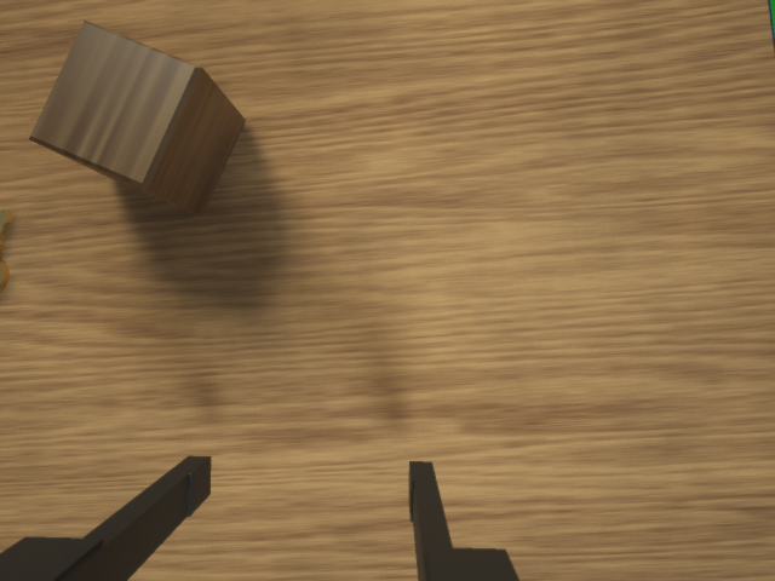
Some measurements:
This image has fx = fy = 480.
How far should I advance the hand so its fingertips are level with pixel [400, 559]?
Answer: 35 millimeters
By how much should the gripper move forward to bring its tips level with pixel [112, 403]?
Answer: 43 millimeters
Which side would I find the cube at [141, 119] on relative to my fingers, left or right?
Answer: left
Approach-axis distance from fingertips to pixel [738, 231], please.
Answer: 36 millimeters
Please give the horizontal and the vertical move that line up the jaws with pixel [738, 231].
Answer: right: 170 millimeters, up: 88 millimeters
distance camera the cube at [141, 119]
Answer: 164 millimeters
In the wrist camera's image, what's the vertical gap between pixel [400, 559] and the gripper's pointing direction?
Answer: down: 46 millimeters
